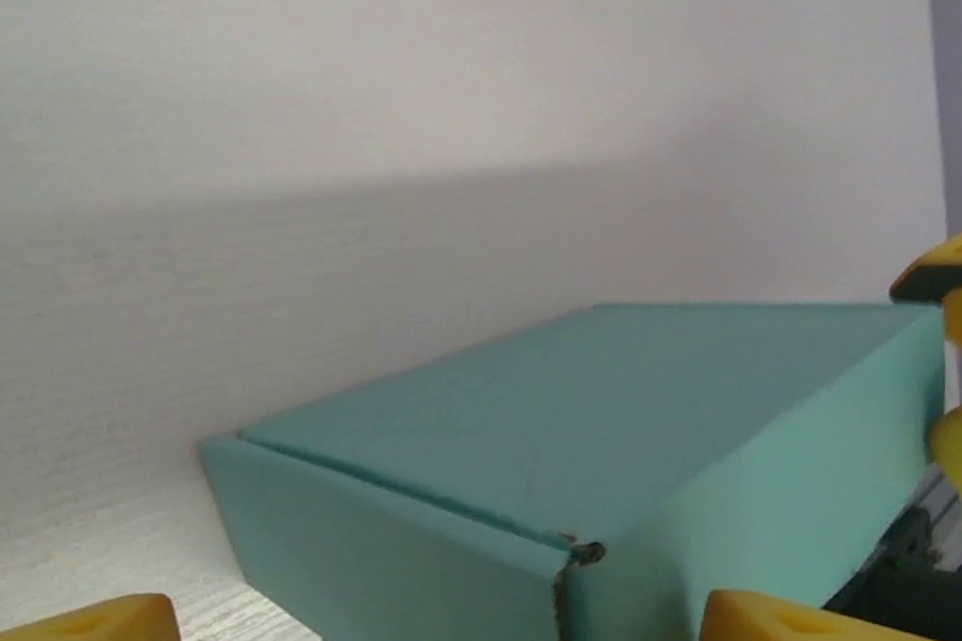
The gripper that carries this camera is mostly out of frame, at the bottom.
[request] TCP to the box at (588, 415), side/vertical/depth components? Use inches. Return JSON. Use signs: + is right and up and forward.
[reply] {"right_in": 1.1, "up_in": 0.5, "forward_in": 1.4}
